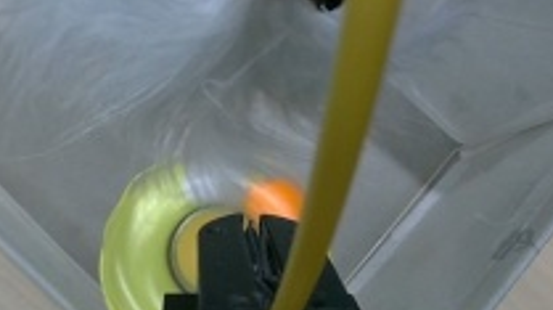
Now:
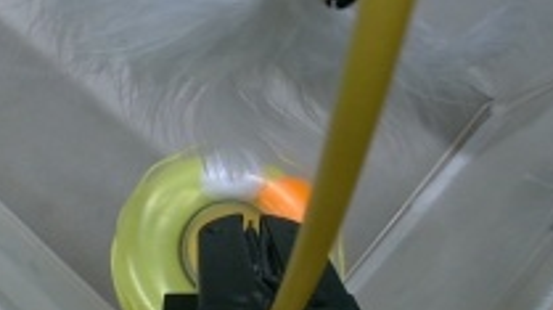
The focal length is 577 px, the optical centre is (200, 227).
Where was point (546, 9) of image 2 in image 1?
[500, 76]
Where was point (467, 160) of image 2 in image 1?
[438, 196]
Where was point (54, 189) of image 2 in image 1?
[82, 213]
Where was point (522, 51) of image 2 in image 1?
[483, 108]
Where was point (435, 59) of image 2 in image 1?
[412, 110]
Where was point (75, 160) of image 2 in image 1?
[101, 188]
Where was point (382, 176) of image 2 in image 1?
[366, 208]
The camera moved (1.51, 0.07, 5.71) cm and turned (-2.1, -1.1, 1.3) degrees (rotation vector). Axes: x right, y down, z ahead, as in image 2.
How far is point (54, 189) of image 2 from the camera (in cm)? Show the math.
Same point in image 1: (82, 213)
Lens distortion: small
With the camera's turn undone = (82, 213) rotated by (2.1, 1.1, -1.3) degrees = (93, 194)
Disparity in x = 93 - 54 = 39 px
Pixels from centre = 93 - 200 = -107 px
Depth = (focal length * move right - pixels from centre * move ahead) / disparity = (577 * 1.51 - (-107) * 5.71) / 39 = (871.27 - (-610.97)) / 39 = 1482.24 / 39 = 38.0 cm
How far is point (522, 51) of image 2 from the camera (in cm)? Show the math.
Same point in image 1: (483, 108)
Lens distortion: small
With the camera's turn undone = (483, 108) rotated by (2.1, 1.1, -1.3) degrees = (496, 78)
Disparity in y = 78 - 51 = 27 px
Pixels from centre = 78 - 227 = -149 px
Depth = (focal length * move down - pixels from centre * move ahead) / disparity = (577 * 0.07 - (-149) * 5.71) / 27 = (40.39 - (-850.79)) / 27 = 891.18 / 27 = 33.0 cm
